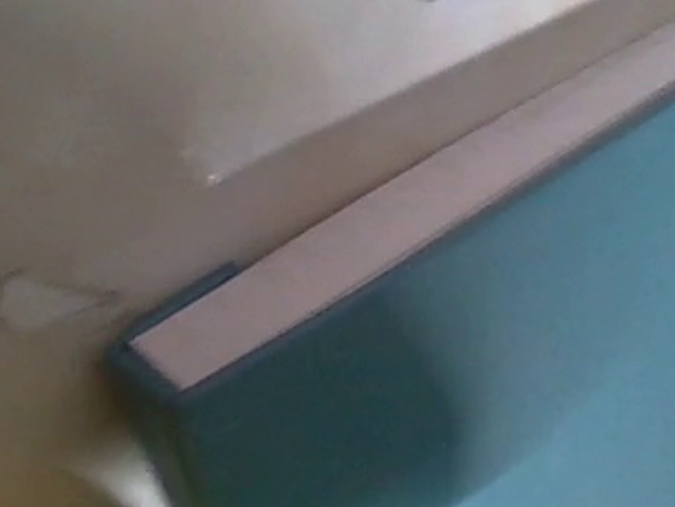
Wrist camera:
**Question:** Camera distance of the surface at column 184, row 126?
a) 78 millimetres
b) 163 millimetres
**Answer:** a

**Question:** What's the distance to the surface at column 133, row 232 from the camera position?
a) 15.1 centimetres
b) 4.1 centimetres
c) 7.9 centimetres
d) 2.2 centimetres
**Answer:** c

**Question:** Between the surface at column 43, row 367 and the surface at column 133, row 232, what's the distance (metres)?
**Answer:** 0.015 metres

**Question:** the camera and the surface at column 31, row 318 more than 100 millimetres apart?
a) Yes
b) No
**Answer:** b

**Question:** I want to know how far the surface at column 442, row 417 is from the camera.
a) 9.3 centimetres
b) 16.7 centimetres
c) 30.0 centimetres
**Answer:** a

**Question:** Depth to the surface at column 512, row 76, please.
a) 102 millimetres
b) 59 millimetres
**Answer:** a

